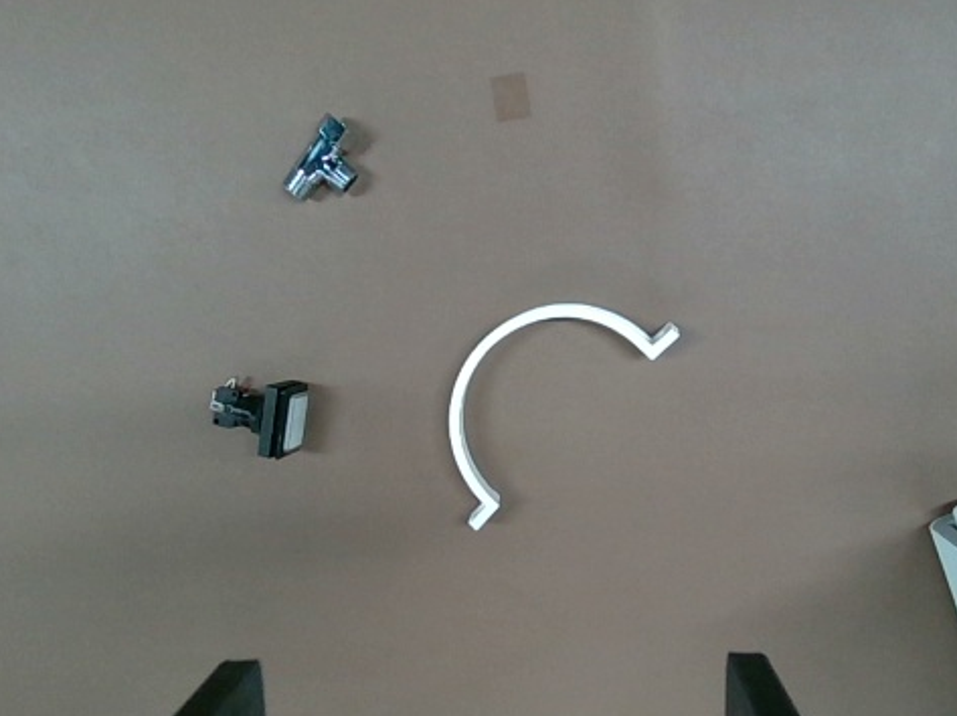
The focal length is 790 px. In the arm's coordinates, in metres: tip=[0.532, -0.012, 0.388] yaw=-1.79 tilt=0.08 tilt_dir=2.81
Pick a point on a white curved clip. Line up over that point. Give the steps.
White curved clip: pixel (557, 312)
Where the gripper would land: (539, 369)
Gap right in the picture ≈ 0.014 m
Gap up in the picture ≈ 0.040 m
Picture right, in the arm's axes = (cos(yaw), sin(yaw)) = (cos(-1.79), sin(-1.79)) = (-0.217, -0.976)
Picture up, in the arm's axes = (-sin(yaw), cos(yaw)) = (0.976, -0.217)
Move = gap right × picture right + gap up × picture up = 0.014 × (-0.217, -0.976) + 0.040 × (0.976, -0.217) = (0.036, -0.022) m
New position = tip + move = (0.532, -0.012) + (0.036, -0.022) = (0.568, -0.034) m
Length of the move = √(0.036² + (-0.022)²) = 0.042 m
Lined up before moving (within 0.02 m)? 0.042 ≥ 0.02, so no
